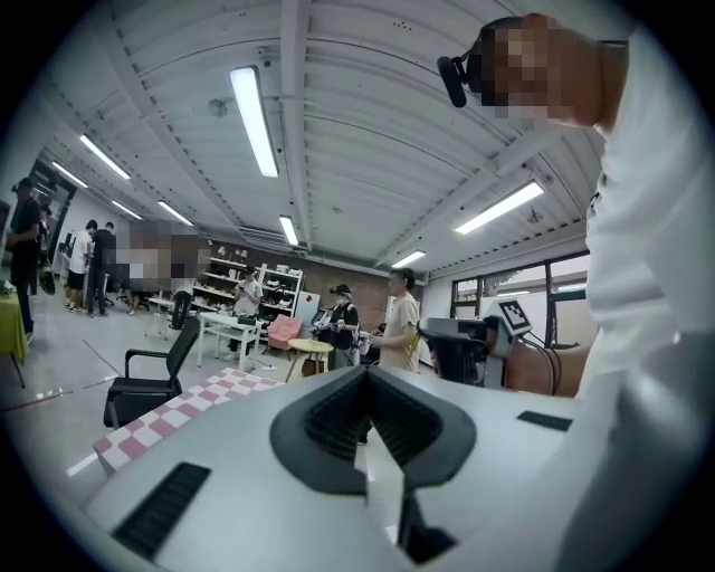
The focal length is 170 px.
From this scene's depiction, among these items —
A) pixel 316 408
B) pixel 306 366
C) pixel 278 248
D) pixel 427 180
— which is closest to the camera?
pixel 316 408

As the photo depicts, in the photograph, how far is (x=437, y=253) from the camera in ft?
12.446

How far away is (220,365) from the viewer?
78.37 inches

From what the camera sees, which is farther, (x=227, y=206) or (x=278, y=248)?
(x=278, y=248)

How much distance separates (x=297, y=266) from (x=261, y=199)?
2.248 meters

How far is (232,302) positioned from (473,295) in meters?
6.267

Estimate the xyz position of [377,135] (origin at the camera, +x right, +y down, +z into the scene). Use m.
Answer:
(0.167, -1.469, 1.332)

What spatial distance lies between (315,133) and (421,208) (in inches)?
69.35

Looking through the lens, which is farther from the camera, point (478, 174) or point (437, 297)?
point (437, 297)

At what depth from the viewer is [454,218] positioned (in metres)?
2.386

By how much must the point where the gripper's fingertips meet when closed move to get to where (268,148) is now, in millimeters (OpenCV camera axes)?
(-862, -1341, 1097)

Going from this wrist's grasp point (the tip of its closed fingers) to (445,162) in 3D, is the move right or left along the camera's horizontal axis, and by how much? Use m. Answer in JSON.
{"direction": "right", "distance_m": 0.908}

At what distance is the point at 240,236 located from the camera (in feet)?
13.955

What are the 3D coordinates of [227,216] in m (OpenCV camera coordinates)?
(-2.986, -1.557, 3.072)

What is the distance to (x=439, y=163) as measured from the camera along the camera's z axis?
150.0 centimetres

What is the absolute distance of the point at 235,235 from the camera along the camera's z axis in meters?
4.187

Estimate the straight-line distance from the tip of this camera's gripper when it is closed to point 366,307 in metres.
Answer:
4.848

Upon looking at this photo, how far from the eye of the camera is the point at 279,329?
3526mm

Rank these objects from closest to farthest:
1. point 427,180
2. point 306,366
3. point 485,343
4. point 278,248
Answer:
point 485,343 < point 427,180 < point 306,366 < point 278,248

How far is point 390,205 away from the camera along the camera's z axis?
2430 mm

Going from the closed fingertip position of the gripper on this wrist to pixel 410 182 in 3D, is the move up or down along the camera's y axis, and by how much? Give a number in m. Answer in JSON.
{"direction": "up", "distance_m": 1.352}

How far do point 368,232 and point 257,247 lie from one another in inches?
131.80

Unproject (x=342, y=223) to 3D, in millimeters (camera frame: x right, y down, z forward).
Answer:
(-352, -1232, 3269)

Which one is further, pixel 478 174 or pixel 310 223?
pixel 310 223

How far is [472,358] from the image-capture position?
0.730ft

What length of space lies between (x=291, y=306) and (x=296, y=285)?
592 millimetres

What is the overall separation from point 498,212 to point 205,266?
242.72 inches
